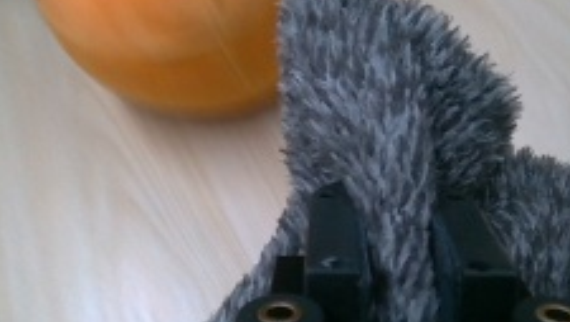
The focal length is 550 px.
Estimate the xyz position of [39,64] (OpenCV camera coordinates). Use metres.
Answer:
(-0.127, -0.050, 0.300)

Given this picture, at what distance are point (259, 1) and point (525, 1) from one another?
145 mm

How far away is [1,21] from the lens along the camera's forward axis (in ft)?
1.089

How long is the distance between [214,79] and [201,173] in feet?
0.145

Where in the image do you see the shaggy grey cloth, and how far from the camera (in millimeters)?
[404,135], 92 millimeters

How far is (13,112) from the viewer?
0.279m

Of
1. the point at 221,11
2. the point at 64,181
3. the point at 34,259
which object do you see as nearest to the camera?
the point at 221,11

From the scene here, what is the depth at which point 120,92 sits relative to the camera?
0.218m

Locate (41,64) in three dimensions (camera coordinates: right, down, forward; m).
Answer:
(-0.125, -0.050, 0.299)

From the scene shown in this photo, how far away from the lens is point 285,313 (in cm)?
7.0

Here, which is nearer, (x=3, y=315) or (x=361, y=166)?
(x=361, y=166)

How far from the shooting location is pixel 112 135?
25.6 centimetres

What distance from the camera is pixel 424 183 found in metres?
0.087

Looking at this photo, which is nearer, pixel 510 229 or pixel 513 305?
pixel 513 305

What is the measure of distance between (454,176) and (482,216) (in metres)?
0.017

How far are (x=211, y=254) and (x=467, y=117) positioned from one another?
0.415ft

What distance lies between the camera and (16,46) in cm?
31.4

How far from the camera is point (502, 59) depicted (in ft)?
0.790
